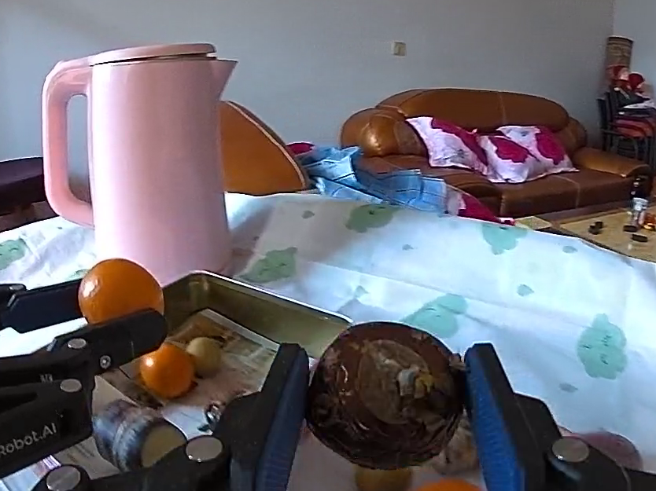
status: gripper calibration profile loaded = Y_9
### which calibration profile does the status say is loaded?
The loaded calibration profile is Y_9.

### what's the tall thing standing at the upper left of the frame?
a pink electric kettle

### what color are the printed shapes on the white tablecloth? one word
Green

### Which one is deeper in the image, the small yellowish fruit at x=204, y=356 or the dark brown round fruit at x=385, y=394?
The small yellowish fruit.

### I'm wondering whether the dark brown round fruit at x=385, y=394 is less wide than 3 inches.
Yes.

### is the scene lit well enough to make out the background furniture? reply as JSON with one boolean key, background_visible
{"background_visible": true}

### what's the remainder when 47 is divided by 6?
5, since 6 x 7 = 42

